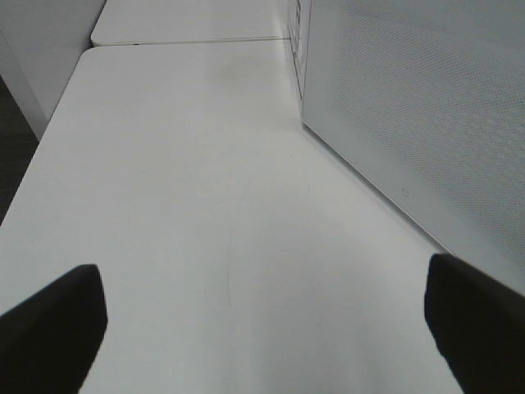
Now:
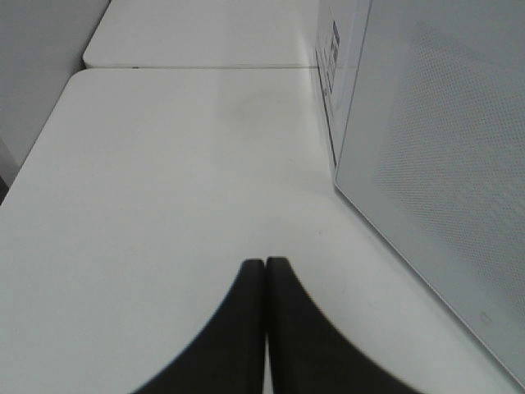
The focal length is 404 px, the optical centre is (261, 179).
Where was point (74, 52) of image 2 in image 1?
[83, 34]
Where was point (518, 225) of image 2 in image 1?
[415, 113]
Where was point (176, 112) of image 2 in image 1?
[173, 77]
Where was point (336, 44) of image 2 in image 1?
[299, 12]
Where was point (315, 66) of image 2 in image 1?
[287, 38]
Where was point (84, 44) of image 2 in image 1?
[90, 27]
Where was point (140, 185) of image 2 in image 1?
[148, 130]
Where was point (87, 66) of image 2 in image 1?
[95, 45]
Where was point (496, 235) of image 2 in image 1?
[404, 125]
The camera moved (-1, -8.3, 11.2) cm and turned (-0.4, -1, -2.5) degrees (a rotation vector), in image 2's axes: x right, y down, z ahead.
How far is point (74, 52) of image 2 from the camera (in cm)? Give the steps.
Match in image 1: (83, 34)
Lens distortion: small
Corrected for the turn = (83, 34) rotated by (0.4, 1, 2.5) degrees = (97, 24)
Shift in y = 24 - 52 = -28 px
Pixels from centre = 24 - 179 = -155 px
Depth = (focal length * move down - pixels from centre * move ahead) / shift = (404 * (-8.3) - (-155) * 11.2) / (-28) = (-3353.2 - (-1736)) / (-28) = -1617.2 / (-28) = 57.8 cm
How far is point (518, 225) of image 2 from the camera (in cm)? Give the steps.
Match in image 1: (415, 113)
Lens distortion: small
Corrected for the turn = (415, 113) rotated by (0.4, 1, 2.5) degrees = (426, 117)
Shift in y = 117 - 225 = -108 px
Pixels from centre = 117 - 179 = -62 px
Depth = (focal length * move down - pixels from centre * move ahead) / shift = (404 * (-8.3) - (-62) * 11.2) / (-108) = (-3353.2 - (-694.4)) / (-108) = -2658.8 / (-108) = 24.6 cm
